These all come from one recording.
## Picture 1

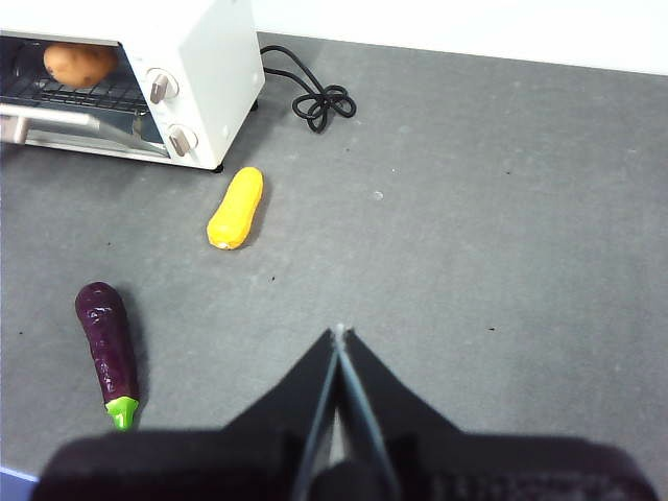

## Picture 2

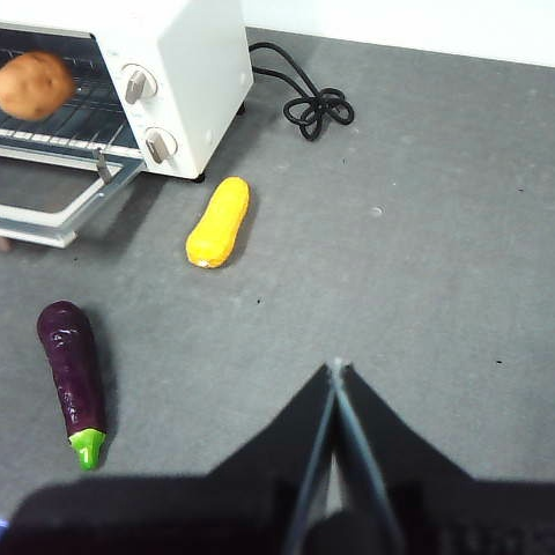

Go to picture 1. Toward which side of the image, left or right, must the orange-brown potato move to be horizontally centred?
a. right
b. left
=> a
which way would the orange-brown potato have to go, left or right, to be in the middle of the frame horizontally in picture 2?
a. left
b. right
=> b
